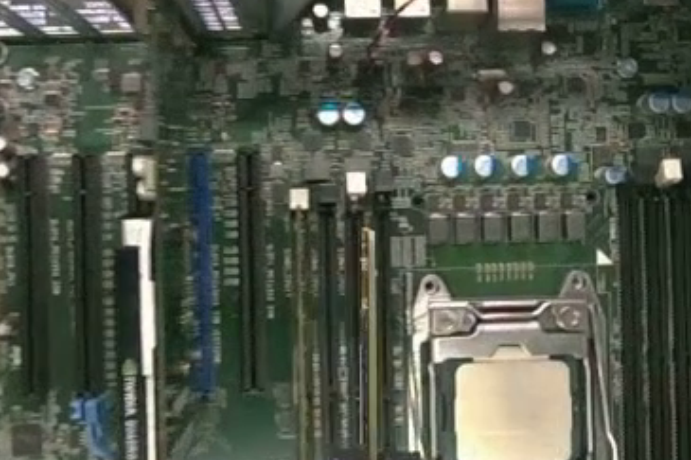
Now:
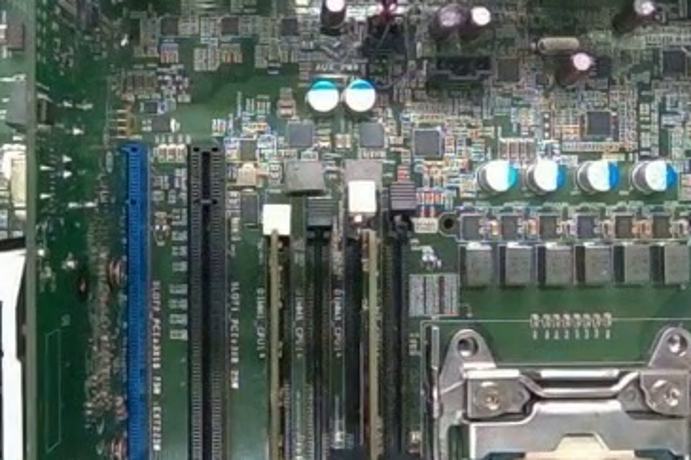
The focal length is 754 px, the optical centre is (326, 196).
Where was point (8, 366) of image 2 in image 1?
[145, 284]
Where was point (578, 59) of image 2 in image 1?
[503, 86]
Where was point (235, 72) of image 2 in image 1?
[267, 99]
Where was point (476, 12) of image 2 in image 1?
[432, 55]
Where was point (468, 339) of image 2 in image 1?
[432, 282]
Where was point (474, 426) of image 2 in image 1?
[437, 340]
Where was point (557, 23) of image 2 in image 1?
[490, 60]
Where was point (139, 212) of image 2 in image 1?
[204, 197]
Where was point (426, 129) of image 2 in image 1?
[401, 136]
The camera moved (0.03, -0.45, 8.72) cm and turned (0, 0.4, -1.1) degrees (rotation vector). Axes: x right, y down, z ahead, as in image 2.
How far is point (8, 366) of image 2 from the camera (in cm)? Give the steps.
Same point in image 1: (145, 284)
Lens distortion: small
With the camera's turn undone = (145, 284) rotated by (0, -0.4, 1.1) degrees = (138, 281)
Disparity in x = 138 - 8 = 130 px
Pixels from centre = 138 - 326 = -188 px
Depth = (focal length * move right - pixels from centre * move ahead) / disparity = (754 * 0.03 - (-188) * 8.72) / 130 = (22.62 - (-1639.36)) / 130 = 1661.98 / 130 = 12.8 cm
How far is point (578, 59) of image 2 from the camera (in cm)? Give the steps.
Same point in image 1: (503, 86)
Lens distortion: small
With the camera's turn undone = (503, 86) rotated by (0, -0.4, 1.1) degrees = (500, 90)
Disparity in x = 500 - 578 = -78 px
Pixels from centre = 500 - 326 = 174 px
Depth = (focal length * move right - pixels from centre * move ahead) / disparity = (754 * 0.03 - 174 * 8.72) / (-78) = (22.62 - 1517.28) / (-78) = -1494.66 / (-78) = 19.2 cm
